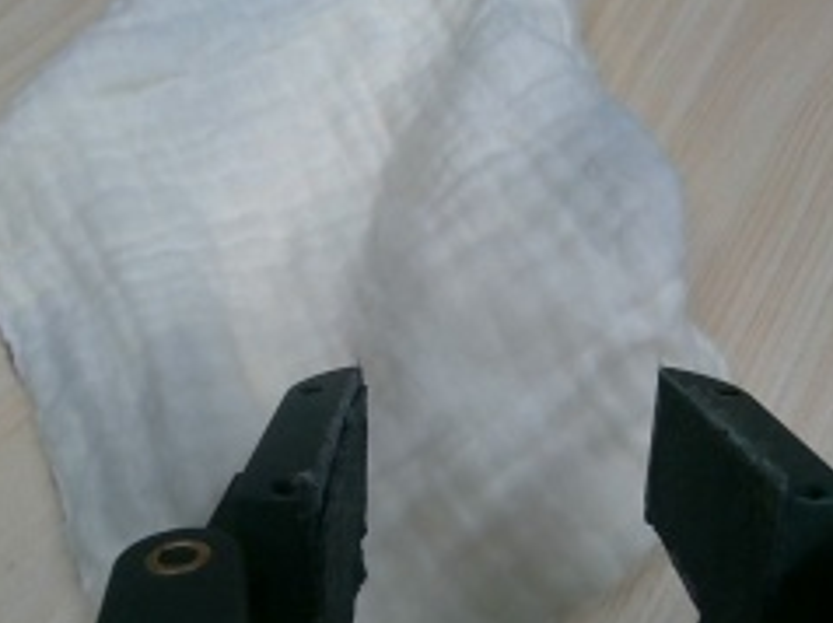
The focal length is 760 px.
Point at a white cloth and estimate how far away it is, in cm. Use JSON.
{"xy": [316, 176], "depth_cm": 17.6}
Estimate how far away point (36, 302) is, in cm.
15.8
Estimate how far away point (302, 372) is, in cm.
15.2
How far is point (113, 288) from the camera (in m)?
0.16
